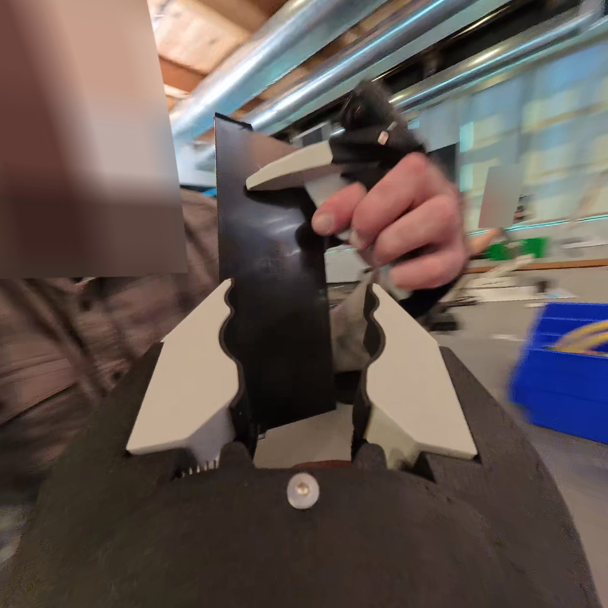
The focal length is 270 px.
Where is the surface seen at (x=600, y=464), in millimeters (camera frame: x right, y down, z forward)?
(285, 155, 254)

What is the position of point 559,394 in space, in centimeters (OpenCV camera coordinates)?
(27.6, 9.8, 28.7)

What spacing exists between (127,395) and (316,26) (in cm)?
341.3

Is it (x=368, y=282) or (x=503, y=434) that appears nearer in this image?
(x=503, y=434)

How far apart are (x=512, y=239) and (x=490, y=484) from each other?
1.491 meters

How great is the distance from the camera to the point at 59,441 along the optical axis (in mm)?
261

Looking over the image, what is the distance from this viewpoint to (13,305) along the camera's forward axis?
24.8cm

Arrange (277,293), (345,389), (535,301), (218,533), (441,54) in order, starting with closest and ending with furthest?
(218,533) < (277,293) < (345,389) < (535,301) < (441,54)

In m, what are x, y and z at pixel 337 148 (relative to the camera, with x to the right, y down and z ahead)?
(0.021, -0.099, 0.170)

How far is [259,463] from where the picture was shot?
0.316 m

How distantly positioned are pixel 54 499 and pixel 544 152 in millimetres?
5365

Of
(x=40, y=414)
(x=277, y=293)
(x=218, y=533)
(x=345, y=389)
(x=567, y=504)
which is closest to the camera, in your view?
(x=218, y=533)

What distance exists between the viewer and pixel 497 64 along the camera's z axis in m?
3.272

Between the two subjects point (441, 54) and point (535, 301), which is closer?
point (535, 301)

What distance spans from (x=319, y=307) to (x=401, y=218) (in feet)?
0.234

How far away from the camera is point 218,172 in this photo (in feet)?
0.530

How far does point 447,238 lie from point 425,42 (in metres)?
3.701

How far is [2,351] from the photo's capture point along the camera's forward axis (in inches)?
9.26

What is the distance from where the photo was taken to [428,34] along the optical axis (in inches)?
101.14

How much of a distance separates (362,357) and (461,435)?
1.076ft

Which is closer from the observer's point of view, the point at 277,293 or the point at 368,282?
the point at 277,293

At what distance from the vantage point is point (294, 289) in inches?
6.55

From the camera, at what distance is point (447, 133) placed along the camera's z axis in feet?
13.642
